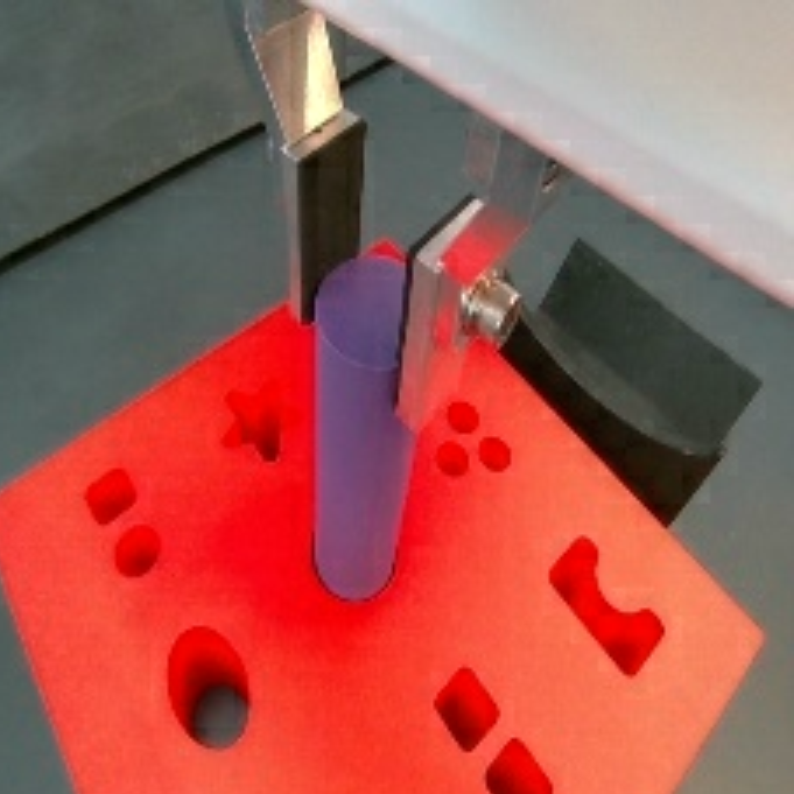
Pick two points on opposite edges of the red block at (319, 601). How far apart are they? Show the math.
Actual size ~ 28.5 cm
Endpoints: (12, 601), (732, 601)
Size in the image = 732 - 12 = 720 px
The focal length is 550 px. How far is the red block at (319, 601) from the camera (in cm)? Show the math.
Distance = focal length * actual size / size in the image = 550 * 28.5 / 720 = 21.8 cm
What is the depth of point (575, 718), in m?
0.197
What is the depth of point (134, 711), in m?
0.192
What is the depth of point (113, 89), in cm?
37.0
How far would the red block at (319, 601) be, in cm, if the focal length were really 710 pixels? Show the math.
Distance = focal length * actual size / size in the image = 710 * 28.5 / 720 = 28.1 cm
